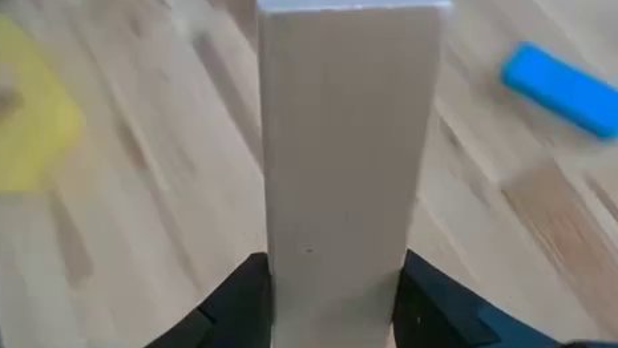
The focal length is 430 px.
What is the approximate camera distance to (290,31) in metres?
0.066

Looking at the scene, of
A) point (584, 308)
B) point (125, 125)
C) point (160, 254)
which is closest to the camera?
point (584, 308)

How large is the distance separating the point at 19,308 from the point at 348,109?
0.451 metres

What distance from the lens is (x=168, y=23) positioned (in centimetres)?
39.8

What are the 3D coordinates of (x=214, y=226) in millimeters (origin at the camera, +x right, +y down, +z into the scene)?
(-77, 43, 346)

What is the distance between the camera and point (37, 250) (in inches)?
15.68

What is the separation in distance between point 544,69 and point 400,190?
248mm

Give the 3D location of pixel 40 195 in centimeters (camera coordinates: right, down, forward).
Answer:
(-26.5, 2.1, 40.9)

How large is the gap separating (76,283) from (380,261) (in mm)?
376

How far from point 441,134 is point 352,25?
256 mm

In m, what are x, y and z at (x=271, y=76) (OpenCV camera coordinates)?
(-0.006, -0.015, 0.069)

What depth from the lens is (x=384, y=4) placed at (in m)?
0.064

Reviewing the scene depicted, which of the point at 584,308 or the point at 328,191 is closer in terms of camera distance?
the point at 328,191

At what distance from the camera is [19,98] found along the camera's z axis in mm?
418

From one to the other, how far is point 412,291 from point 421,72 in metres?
0.042

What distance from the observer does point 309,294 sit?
0.306ft

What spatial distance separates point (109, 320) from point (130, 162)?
0.140m

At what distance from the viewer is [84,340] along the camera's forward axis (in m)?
0.364

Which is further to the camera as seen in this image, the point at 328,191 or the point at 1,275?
the point at 1,275

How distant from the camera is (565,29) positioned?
0.296 meters

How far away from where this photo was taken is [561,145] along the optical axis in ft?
0.932

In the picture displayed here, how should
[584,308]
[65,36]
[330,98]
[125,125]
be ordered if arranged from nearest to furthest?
1. [330,98]
2. [584,308]
3. [125,125]
4. [65,36]

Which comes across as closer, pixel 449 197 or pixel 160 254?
pixel 449 197
